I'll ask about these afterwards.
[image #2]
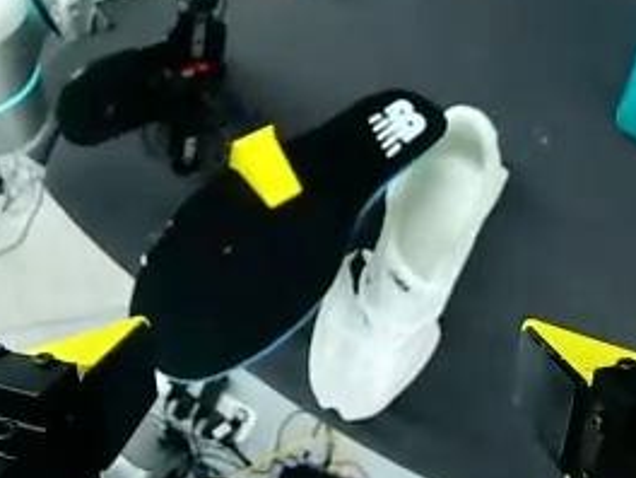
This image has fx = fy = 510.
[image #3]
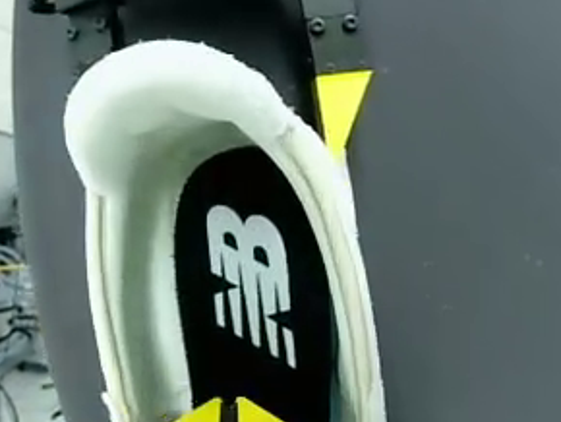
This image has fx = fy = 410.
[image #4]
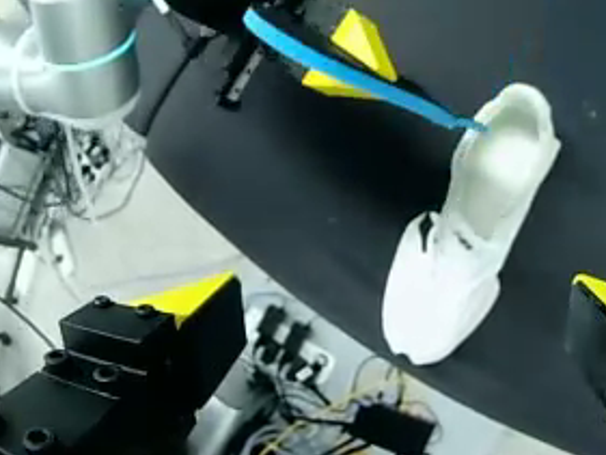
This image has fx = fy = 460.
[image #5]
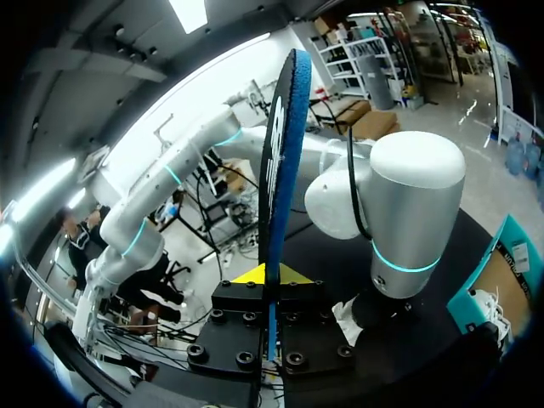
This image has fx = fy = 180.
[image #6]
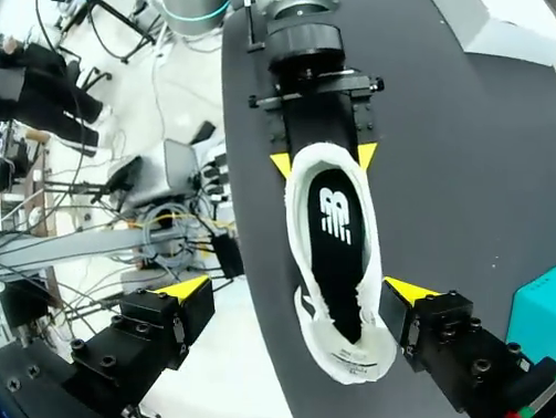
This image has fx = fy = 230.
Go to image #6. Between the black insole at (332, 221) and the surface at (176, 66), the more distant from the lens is the surface at (176, 66).
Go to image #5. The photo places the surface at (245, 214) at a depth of 222.5 centimetres.
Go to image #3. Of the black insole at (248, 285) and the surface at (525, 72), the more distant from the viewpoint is the surface at (525, 72).
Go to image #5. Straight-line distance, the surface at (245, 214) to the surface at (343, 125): 178.4 centimetres.
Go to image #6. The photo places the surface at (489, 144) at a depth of 21.7 centimetres.
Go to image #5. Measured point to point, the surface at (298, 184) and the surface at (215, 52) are 441.4 centimetres apart.
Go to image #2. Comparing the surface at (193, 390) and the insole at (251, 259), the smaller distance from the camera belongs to the insole at (251, 259).
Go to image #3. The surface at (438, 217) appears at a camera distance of 17.9 centimetres.
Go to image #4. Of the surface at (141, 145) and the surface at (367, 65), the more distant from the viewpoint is the surface at (141, 145).
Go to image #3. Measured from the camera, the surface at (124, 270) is 10.9 centimetres away.
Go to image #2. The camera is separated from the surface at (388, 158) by 31.3 centimetres.
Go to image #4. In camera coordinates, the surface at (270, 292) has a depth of 127.3 centimetres.
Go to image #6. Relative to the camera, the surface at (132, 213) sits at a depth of 96.0 centimetres.
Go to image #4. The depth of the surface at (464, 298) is 38.7 centimetres.
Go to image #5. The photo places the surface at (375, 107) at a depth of 285.7 centimetres.
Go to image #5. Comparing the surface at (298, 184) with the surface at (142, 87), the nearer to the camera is the surface at (298, 184).
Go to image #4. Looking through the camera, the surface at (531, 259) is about 44.1 centimetres away.
